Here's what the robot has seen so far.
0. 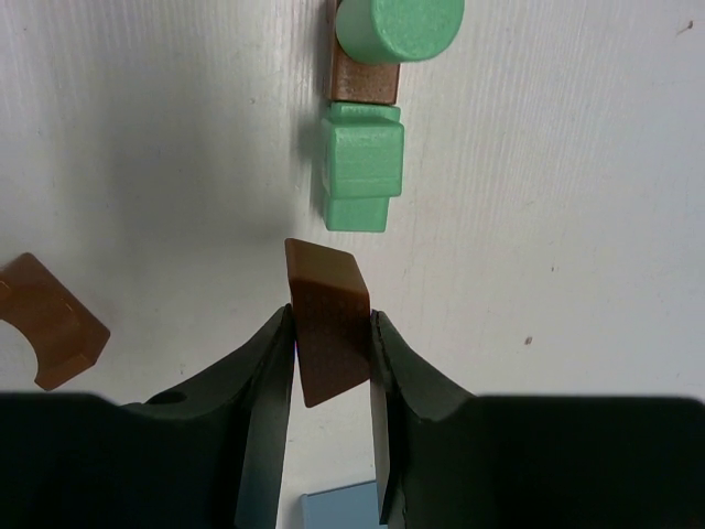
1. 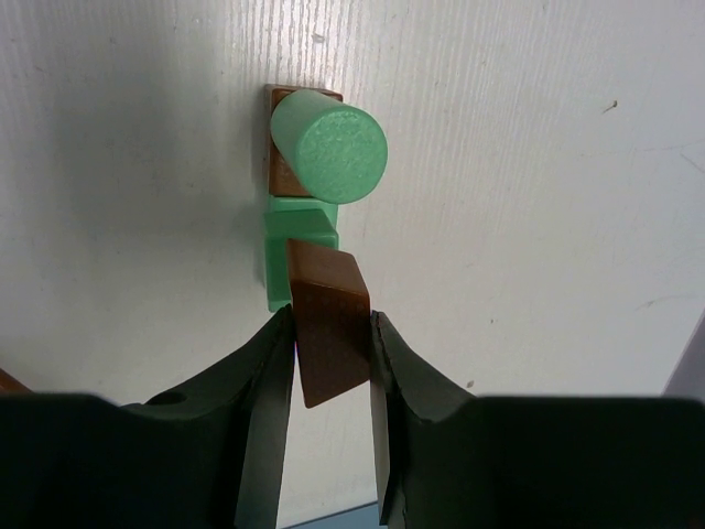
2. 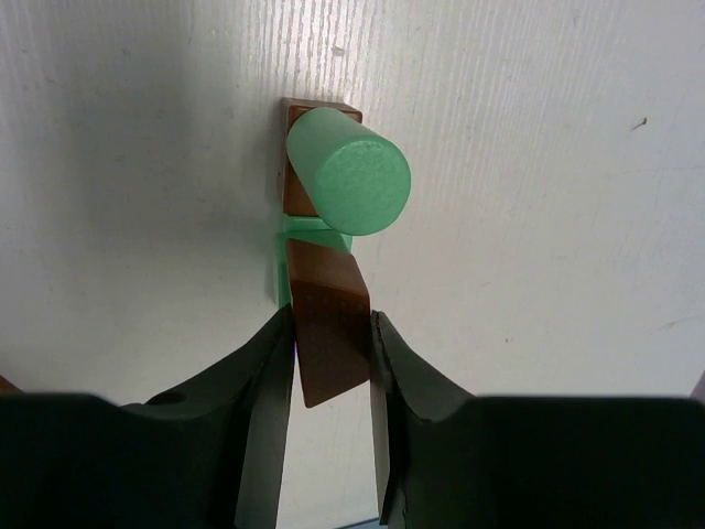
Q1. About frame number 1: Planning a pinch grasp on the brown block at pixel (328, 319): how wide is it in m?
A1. 0.024 metres.

